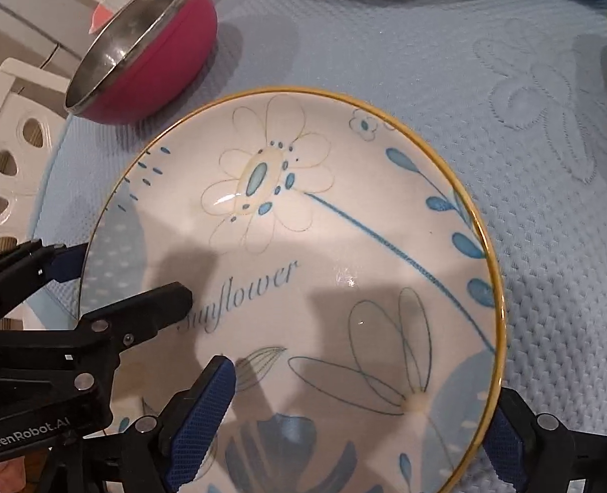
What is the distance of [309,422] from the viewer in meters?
0.104

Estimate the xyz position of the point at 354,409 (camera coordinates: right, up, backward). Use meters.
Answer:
(0.017, -0.058, -0.099)

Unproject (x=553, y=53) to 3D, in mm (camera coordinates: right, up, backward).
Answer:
(125, 107, -99)

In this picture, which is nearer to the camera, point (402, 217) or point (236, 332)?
point (402, 217)

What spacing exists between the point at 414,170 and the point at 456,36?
10.6 cm

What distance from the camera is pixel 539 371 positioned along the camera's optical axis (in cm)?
8.1

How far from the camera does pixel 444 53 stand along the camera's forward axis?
4.76 inches

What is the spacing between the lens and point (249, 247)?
0.416ft

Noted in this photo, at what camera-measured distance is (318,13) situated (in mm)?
159

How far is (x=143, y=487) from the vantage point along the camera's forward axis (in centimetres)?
4.4

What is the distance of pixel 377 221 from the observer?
98 millimetres

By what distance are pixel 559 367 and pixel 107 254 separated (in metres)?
0.207

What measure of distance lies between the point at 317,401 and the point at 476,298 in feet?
0.222

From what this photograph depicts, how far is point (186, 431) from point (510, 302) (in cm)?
11.2

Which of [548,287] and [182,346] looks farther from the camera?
[182,346]

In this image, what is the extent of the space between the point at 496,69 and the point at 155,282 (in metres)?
0.193

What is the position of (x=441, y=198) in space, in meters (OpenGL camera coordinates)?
(0.038, 0.014, -0.081)

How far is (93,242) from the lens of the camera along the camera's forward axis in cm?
13.9

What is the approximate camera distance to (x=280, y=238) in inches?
4.76

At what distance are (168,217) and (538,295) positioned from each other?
0.162 metres

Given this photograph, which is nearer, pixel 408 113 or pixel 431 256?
pixel 431 256
